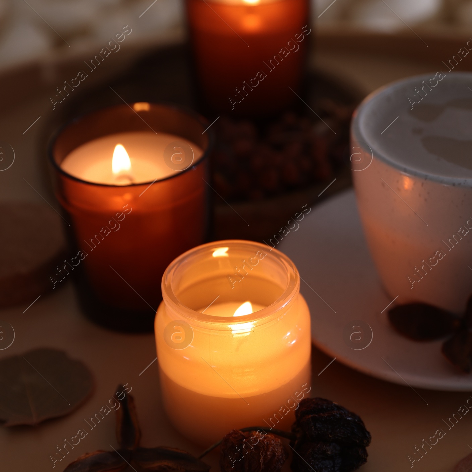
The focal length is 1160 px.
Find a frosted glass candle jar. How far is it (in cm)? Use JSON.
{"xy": [232, 340], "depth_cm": 44.0}
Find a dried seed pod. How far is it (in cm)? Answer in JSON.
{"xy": [129, 455], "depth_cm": 45.5}
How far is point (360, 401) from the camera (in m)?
0.489
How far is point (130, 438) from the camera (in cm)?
46.5
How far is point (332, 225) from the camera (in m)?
0.563
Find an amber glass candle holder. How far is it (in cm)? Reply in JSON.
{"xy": [130, 209], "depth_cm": 49.3}
